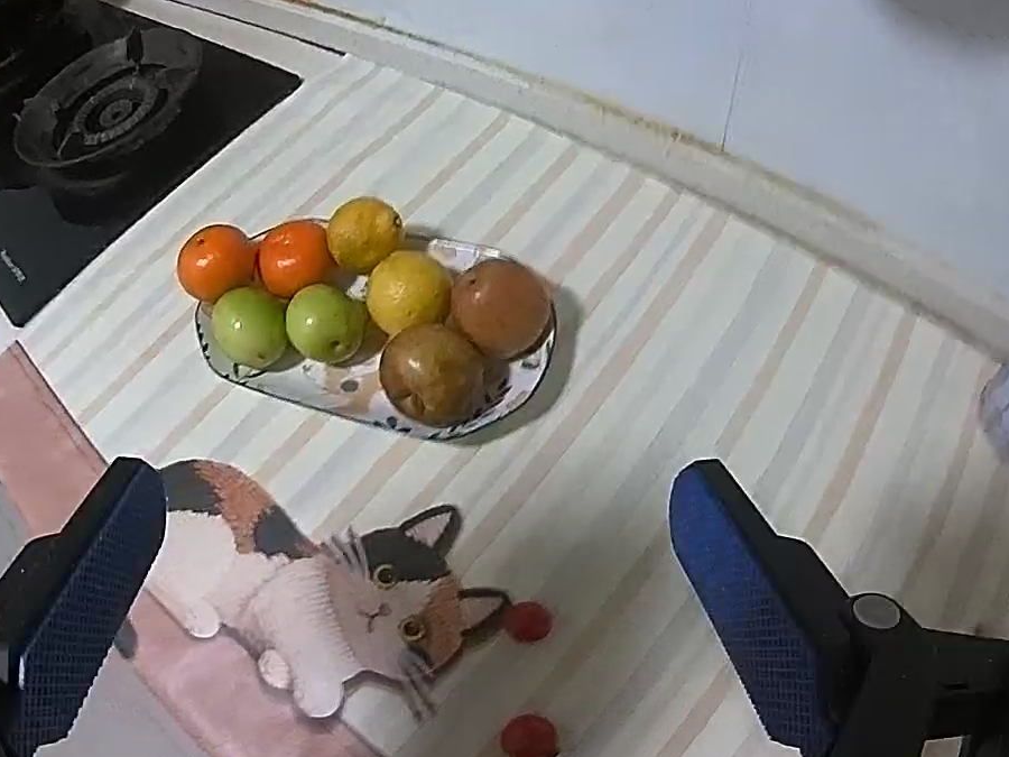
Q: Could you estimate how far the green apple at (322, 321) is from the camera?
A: Relative to the camera, the green apple at (322, 321) sits at a depth of 46.9 cm.
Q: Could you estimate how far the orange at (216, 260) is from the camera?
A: Relative to the camera, the orange at (216, 260) sits at a depth of 49.4 cm.
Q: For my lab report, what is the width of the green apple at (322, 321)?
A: The real-world width of the green apple at (322, 321) is close to 5.4 cm.
